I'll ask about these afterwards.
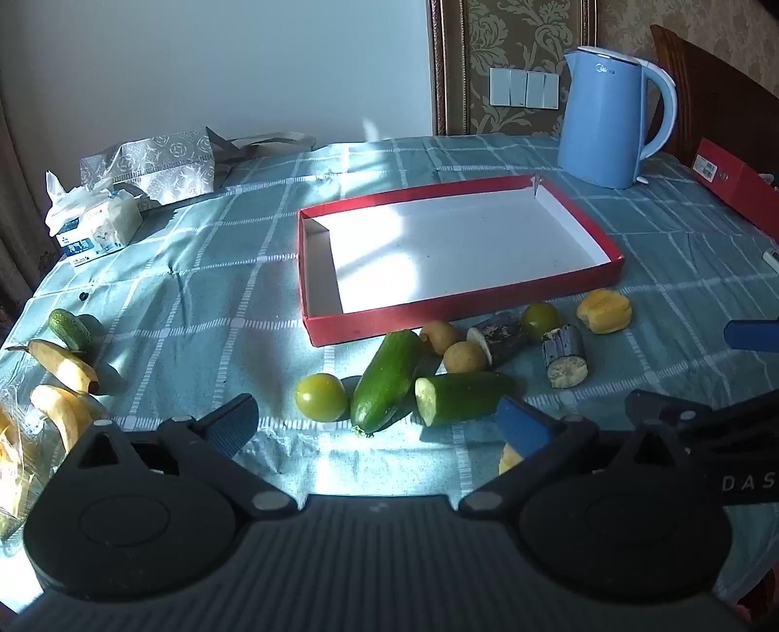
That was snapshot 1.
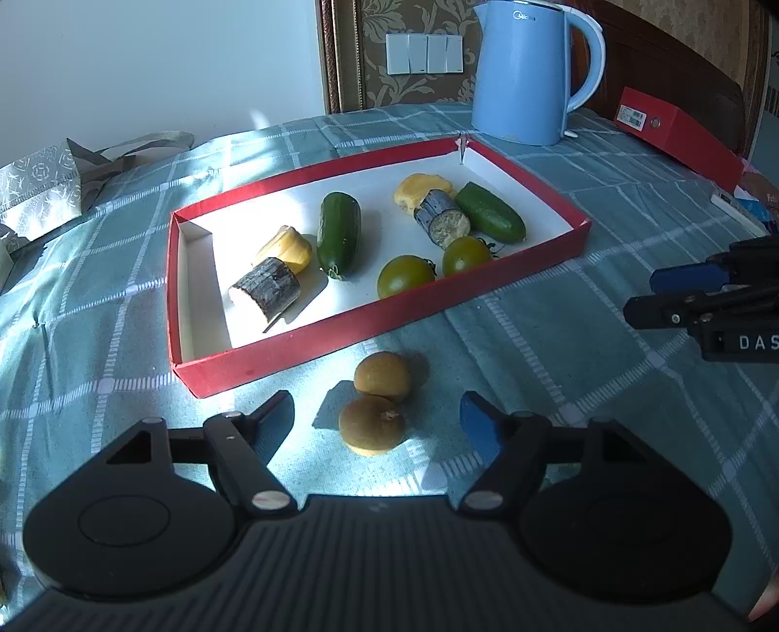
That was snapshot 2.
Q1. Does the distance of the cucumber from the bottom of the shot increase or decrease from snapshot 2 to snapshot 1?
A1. decrease

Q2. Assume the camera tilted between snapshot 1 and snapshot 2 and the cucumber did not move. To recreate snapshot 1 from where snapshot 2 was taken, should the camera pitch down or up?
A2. up

